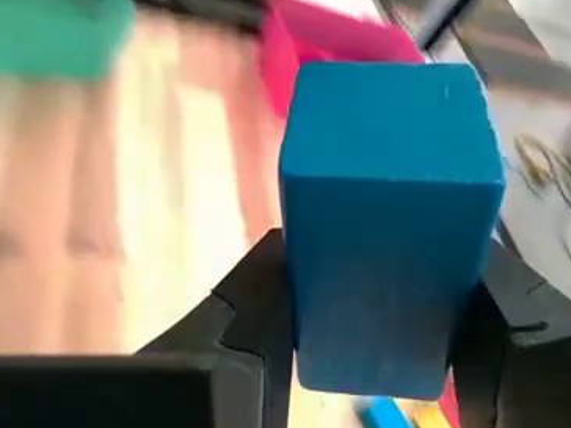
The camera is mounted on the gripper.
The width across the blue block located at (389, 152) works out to 0.03 m.
